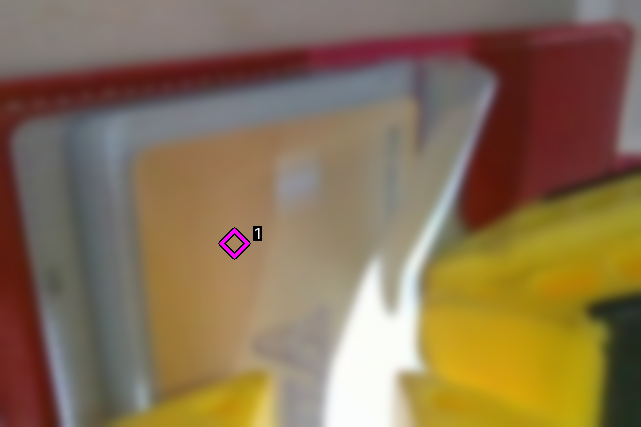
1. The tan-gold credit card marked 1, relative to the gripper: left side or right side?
left
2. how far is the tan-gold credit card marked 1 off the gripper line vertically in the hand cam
up: 0.024 metres
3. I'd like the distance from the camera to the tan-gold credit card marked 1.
0.091 metres
